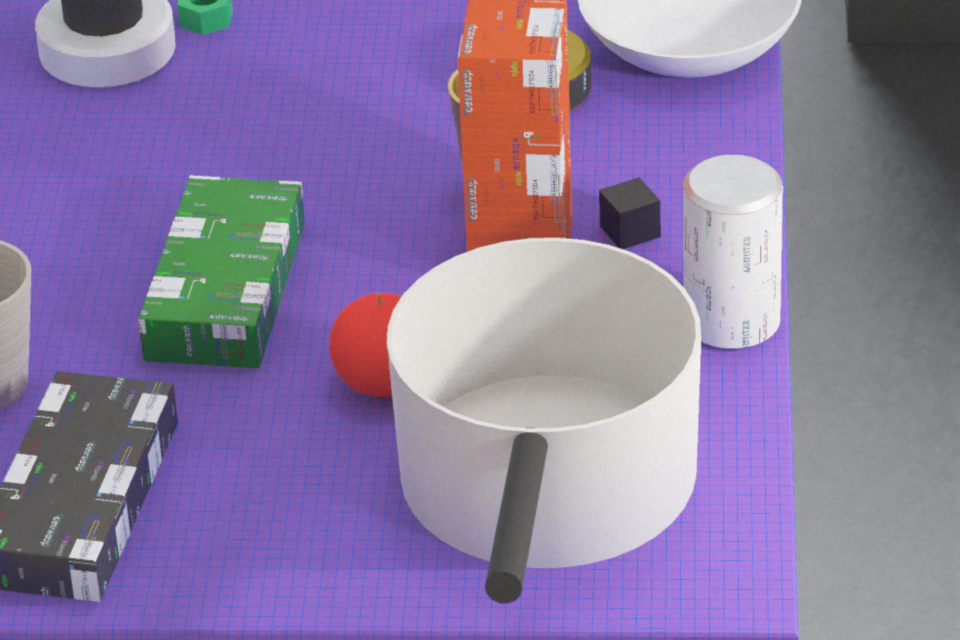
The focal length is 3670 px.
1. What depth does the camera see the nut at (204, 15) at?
Approx. 2.82 meters
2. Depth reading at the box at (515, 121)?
Approx. 2.48 meters
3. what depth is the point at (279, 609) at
Approx. 2.31 meters
